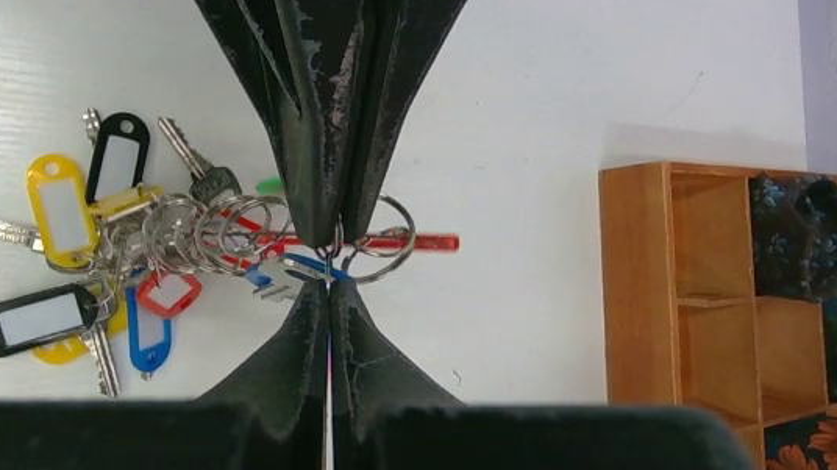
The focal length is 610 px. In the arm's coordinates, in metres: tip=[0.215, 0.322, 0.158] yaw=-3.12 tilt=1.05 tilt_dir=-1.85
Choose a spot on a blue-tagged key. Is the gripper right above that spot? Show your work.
Blue-tagged key: pixel (149, 330)
Where the gripper would land: (184, 283)
Offset right in the picture ≈ -0.014 m
Offset up in the picture ≈ -0.021 m
Picture right, in the arm's axes = (cos(yaw), sin(yaw)) = (cos(-3.12), sin(-3.12)) = (-1.000, -0.022)
Picture up, in the arm's axes = (-sin(yaw), cos(yaw)) = (0.022, -1.000)
Move = offset right * picture right + offset up * picture up = -0.014 * (-1.000, -0.022) + (-0.021) * (0.022, -1.000) = (0.014, 0.021) m
Target = tip + move = (0.215, 0.322) + (0.014, 0.021) = (0.229, 0.343) m
Distance to move = sqrt(0.014^2 + 0.021^2) = 0.025 m
Lined up (within 0.02 m)? 0.025 >= 0.02, so no
